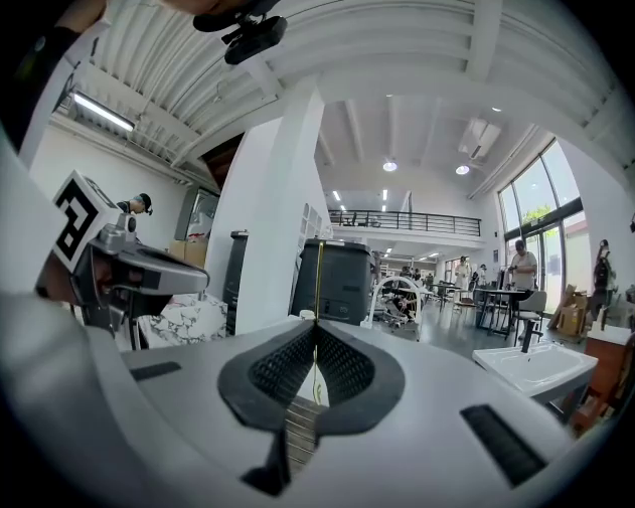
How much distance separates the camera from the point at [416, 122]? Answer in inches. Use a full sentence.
The point at [416, 122] sits 122.6 inches from the camera.

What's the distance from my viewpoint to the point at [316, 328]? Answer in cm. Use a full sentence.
Seen from the camera, the point at [316, 328] lies at a depth of 10.3 centimetres.

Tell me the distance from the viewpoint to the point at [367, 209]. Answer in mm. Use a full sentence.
The estimated depth of the point at [367, 209] from the camera is 6160 millimetres.

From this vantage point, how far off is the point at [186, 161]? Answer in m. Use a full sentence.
The point at [186, 161] has a depth from the camera of 2.132 metres.

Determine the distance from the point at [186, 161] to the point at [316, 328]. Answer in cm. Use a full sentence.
The direct distance between the point at [186, 161] and the point at [316, 328] works out to 377.7 centimetres.

